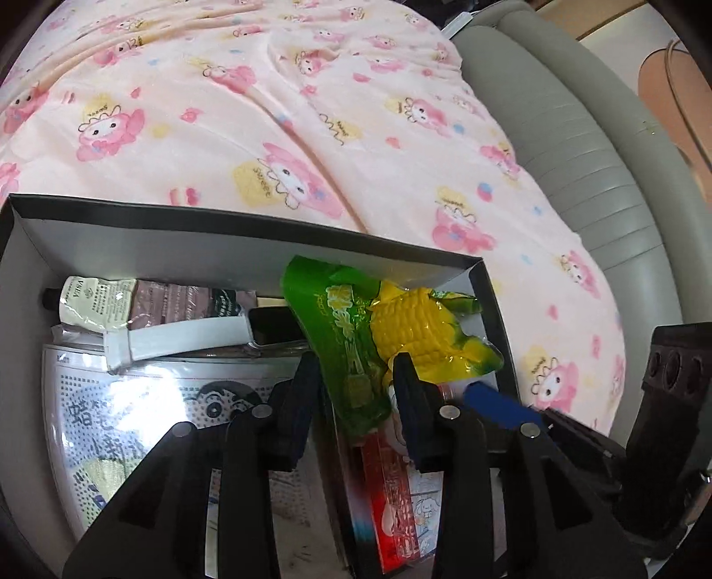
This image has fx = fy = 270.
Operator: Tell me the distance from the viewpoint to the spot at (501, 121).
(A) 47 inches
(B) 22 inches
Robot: B
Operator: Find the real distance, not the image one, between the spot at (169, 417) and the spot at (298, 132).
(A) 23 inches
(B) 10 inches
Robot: B
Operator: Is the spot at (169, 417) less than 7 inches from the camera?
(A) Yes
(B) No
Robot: A
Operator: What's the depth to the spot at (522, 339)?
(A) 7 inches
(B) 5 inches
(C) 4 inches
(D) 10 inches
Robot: D
